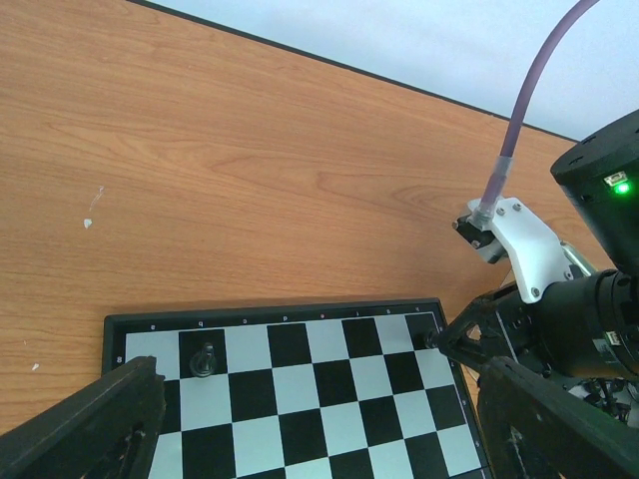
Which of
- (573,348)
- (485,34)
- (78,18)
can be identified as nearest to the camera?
(573,348)

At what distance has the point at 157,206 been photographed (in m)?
0.326

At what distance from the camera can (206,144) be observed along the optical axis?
37.6cm

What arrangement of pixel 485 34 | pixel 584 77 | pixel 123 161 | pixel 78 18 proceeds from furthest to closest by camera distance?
pixel 584 77 → pixel 485 34 → pixel 78 18 → pixel 123 161

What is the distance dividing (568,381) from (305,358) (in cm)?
17.1

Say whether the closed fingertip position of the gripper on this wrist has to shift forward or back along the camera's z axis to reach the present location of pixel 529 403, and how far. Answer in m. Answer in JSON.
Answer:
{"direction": "back", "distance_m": 0.019}

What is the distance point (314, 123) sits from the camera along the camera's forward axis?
445 mm

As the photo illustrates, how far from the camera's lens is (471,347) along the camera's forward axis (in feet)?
0.974

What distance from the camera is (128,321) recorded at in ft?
0.852

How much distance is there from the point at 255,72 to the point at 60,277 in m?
0.305

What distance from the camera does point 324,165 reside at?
1.380 feet

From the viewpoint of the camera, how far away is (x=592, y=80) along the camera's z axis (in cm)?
59.7

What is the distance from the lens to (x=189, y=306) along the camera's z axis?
296 millimetres

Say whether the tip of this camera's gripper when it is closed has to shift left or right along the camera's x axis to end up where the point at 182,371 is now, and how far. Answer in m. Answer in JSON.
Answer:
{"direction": "left", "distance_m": 0.090}

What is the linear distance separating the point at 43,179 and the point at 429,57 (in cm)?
50.0

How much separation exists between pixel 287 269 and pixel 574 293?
0.695 feet

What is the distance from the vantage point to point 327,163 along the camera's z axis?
0.424 meters

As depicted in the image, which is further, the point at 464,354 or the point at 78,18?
the point at 78,18

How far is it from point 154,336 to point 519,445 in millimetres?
236

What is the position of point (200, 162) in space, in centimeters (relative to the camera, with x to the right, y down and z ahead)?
(-10.8, -7.3, 36.3)

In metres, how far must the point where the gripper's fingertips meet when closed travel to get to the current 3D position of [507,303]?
0.175

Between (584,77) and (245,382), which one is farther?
(584,77)

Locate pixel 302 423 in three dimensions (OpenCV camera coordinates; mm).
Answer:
(-10, 127, 270)

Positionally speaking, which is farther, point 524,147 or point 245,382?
point 524,147

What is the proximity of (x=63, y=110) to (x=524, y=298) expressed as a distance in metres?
0.390

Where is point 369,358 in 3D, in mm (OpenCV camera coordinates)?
(43, 95, 313)

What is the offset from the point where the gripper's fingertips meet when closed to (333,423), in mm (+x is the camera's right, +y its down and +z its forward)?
(11, 96, 183)
